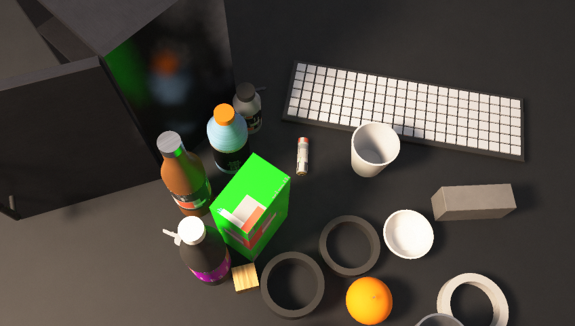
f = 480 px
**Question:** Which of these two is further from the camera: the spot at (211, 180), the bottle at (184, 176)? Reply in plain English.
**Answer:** The spot at (211, 180) sits farther back.

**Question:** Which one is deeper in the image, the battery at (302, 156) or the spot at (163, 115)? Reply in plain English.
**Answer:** It would be the battery at (302, 156).

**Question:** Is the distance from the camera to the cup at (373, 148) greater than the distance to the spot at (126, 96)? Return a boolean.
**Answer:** true

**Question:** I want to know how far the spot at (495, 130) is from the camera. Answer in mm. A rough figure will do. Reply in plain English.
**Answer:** Looks like 853 millimetres.

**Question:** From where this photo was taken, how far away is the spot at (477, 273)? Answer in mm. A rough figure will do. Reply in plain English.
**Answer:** Approximately 771 millimetres.

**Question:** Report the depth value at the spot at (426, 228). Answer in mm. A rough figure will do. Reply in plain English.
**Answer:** The depth is 774 millimetres.

